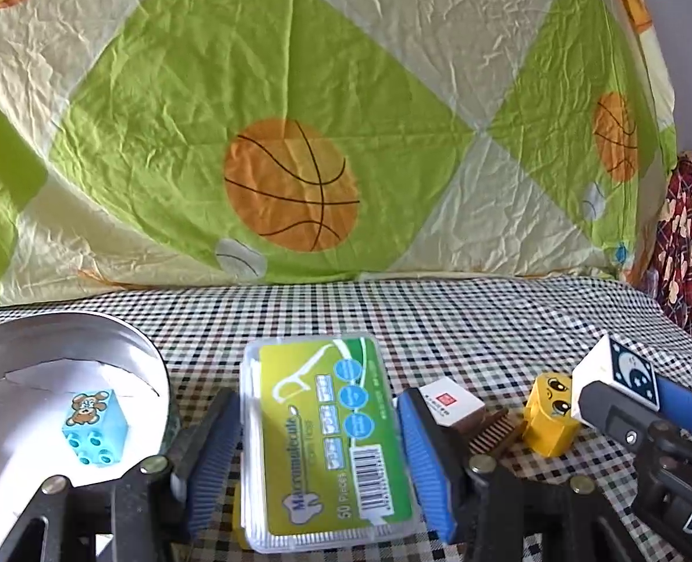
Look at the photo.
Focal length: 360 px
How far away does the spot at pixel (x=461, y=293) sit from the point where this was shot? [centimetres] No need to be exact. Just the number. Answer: 45
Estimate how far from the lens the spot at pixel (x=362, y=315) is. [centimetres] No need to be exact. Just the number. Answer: 38
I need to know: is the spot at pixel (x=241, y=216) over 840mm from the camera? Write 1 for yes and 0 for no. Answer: 0
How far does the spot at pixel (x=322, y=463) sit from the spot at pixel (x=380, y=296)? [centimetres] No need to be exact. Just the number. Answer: 34
